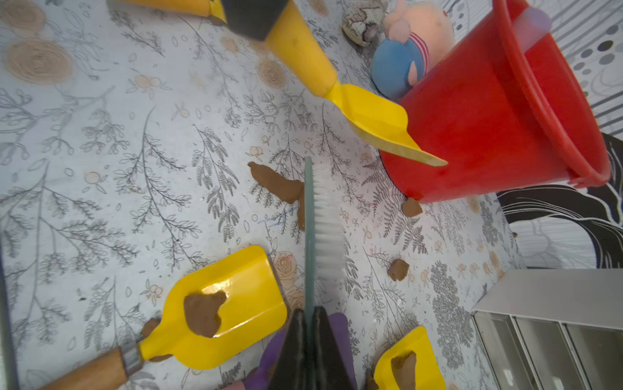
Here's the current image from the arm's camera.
* **the white-bristled brush @ (320, 232) depth (from camera):** 11.3 centimetres
* **the spot at pixel (288, 329)/the spot at pixel (103, 130) closer to camera:** the spot at pixel (288, 329)
* **nearer the camera, the spot at pixel (329, 24) or the spot at pixel (282, 174):** the spot at pixel (282, 174)
* **straight-line distance the spot at pixel (329, 24) to the white-bristled brush @ (320, 232):** 37.9 centimetres
* **the spot at pixel (158, 30) distance from lens:** 22.5 centimetres
* **line length the spot at pixel (383, 110) to the spot at pixel (288, 329):** 16.4 centimetres
* **the spot at pixel (274, 29) vs the spot at pixel (383, 110) closest:** the spot at pixel (274, 29)
